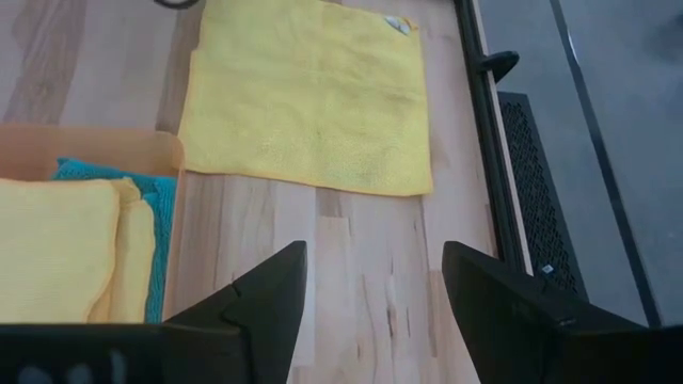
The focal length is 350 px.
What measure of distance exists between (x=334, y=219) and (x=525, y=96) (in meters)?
0.786

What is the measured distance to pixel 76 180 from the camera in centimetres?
30.5

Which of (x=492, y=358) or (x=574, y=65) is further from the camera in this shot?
(x=574, y=65)

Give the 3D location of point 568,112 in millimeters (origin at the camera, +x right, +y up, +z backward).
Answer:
(1196, 432, -1823)

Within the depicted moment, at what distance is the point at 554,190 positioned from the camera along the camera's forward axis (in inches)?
32.77

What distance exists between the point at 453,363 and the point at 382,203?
18.8 cm

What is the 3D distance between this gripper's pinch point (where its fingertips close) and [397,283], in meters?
0.287

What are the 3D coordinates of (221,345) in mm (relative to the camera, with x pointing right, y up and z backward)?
(-17, -21, -49)

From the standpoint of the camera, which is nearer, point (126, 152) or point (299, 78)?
point (126, 152)

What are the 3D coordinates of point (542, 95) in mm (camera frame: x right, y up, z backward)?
(1058, 521, -1821)

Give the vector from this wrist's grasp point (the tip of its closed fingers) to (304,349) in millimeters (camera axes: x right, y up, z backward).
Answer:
(-48, -132, -225)

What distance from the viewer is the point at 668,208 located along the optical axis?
1754 millimetres

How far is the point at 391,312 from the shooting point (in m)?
0.368

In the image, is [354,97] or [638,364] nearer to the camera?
[638,364]

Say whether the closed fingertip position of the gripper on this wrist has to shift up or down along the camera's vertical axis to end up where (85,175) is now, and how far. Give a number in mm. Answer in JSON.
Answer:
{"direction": "up", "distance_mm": 35}

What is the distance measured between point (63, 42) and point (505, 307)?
491mm

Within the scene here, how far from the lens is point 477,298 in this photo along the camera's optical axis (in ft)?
0.277

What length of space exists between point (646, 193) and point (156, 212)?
2251mm

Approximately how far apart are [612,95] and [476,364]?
2.484m

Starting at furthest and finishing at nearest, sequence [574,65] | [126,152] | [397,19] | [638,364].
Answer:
1. [574,65]
2. [397,19]
3. [126,152]
4. [638,364]

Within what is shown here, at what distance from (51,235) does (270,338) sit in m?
0.305

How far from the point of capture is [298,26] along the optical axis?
462 mm

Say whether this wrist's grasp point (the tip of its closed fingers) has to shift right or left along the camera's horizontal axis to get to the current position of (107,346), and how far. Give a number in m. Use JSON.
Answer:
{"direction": "left", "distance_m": 0.035}

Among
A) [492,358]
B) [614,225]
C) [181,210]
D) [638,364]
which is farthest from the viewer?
[614,225]

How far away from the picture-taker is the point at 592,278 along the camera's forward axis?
148.3 centimetres

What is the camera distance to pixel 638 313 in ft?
4.867

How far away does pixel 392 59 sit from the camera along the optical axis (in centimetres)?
48.6
